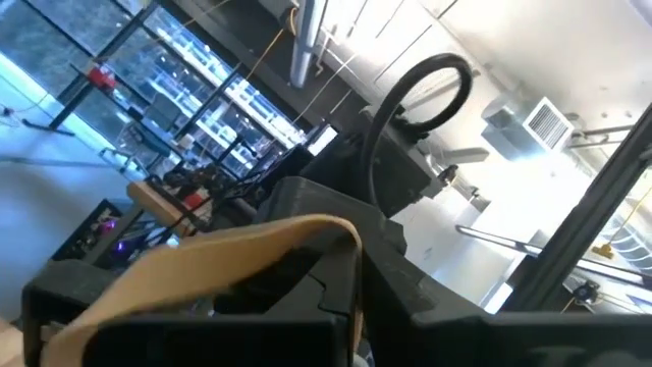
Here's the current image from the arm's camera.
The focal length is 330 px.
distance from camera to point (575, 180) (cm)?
roughly 266.1 cm
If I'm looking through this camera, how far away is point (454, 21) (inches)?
roughly 104.8 in
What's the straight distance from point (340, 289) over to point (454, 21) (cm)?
roughly 310.3 cm
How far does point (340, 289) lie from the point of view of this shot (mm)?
roughly 68 mm
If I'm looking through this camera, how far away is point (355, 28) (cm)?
roughly 357.9 cm
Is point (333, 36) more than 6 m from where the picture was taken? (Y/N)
N
